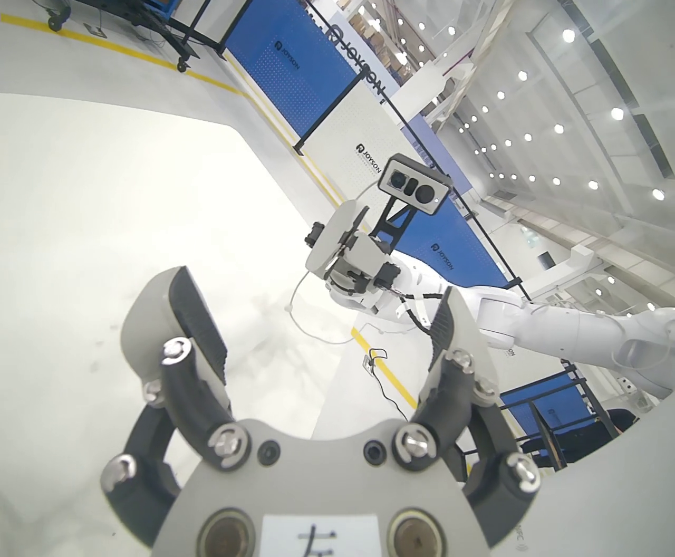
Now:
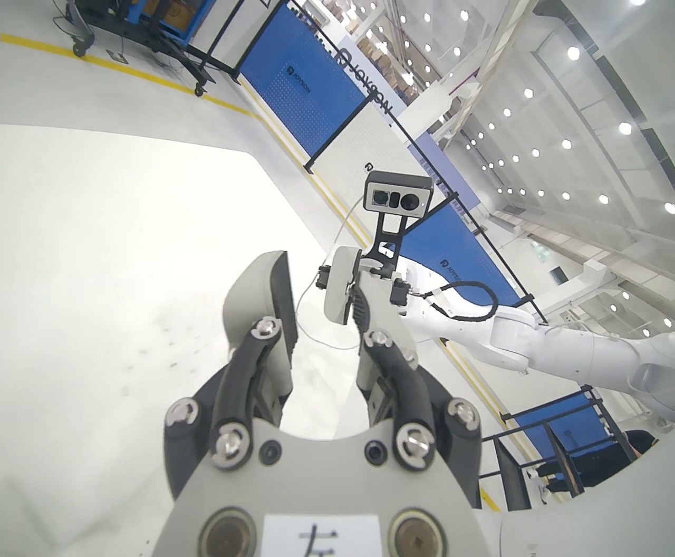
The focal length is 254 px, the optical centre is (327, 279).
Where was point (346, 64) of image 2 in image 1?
[337, 41]
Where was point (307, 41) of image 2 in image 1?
[296, 15]
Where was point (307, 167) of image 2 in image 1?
[296, 149]
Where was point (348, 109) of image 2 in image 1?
[339, 88]
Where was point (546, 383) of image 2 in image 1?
[531, 363]
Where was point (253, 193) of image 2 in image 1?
[236, 168]
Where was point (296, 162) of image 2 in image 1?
[285, 142]
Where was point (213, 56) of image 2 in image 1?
[196, 30]
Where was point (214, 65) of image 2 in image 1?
[198, 39]
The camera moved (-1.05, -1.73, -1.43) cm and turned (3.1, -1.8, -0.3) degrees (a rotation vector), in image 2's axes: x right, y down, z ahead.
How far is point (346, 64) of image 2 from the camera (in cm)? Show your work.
Same point in image 1: (337, 41)
Lens distortion: too large to triangulate
Estimated depth ≈ 263.2 cm
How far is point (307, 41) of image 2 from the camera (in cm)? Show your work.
Same point in image 1: (296, 15)
Lens distortion: too large to triangulate
Estimated depth ≈ 261.7 cm
